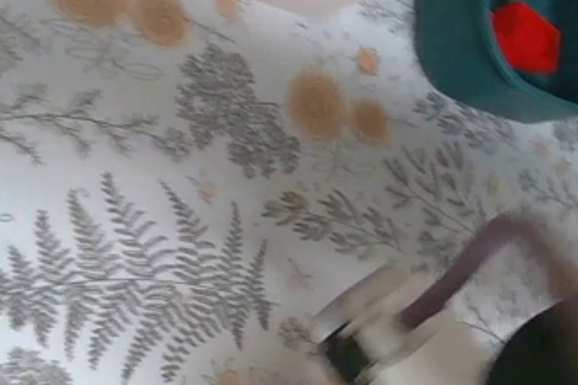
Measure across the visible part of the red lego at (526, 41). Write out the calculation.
Physical span: about 4.5 cm
Edge pixels: (526, 4), (526, 70)
Apparent span = 70 - 4 = 66 px
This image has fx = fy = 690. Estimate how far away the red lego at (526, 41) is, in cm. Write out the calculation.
Depth = focal length * physical span / apparent span = 690 * 4.5 / 66 = 47.0 cm
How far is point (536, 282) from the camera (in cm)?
50.5
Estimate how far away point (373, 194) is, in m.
0.424
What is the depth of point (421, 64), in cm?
45.3
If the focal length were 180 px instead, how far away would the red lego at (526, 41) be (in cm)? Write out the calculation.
Depth = focal length * physical span / apparent span = 180 * 4.5 / 66 = 12.3 cm
